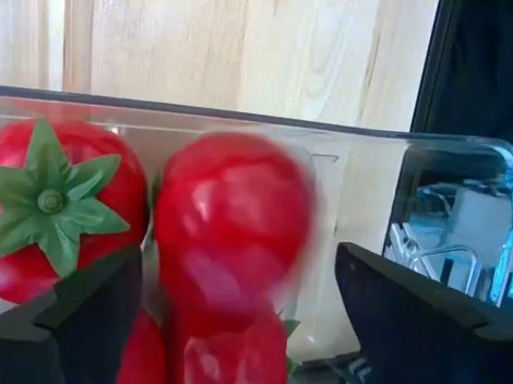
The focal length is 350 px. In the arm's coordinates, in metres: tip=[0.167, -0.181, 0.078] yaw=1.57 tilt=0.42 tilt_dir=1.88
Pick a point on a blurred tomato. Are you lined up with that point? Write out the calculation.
Blurred tomato: at (228, 224)
Spot straight below the gripper: (243, 260)
Gap right in the picture ≈ -0.008 m
Gap up in the picture ≈ 0.014 m
Picture right, in the arm's axes = (cos(yaw), sin(yaw)) = (cos(1.57), sin(1.57)) = (0.001, 1.000)
Picture up, in the arm's axes = (-sin(yaw), cos(yaw)) = (-1.000, 0.001)
Move = gap right * picture right + gap up * picture up = -0.008 * (0.001, 1.000) + 0.014 * (-1.000, 0.001) = (-0.014, -0.008) m
Target = tip + move = (0.167, -0.181) + (-0.014, -0.008) = (0.153, -0.189) m
Length of the move = sqrt((-0.014)^2 + (-0.008)^2) = 0.016 m
Lined up (within 0.02 m)? 0.016 < 0.02, so yes
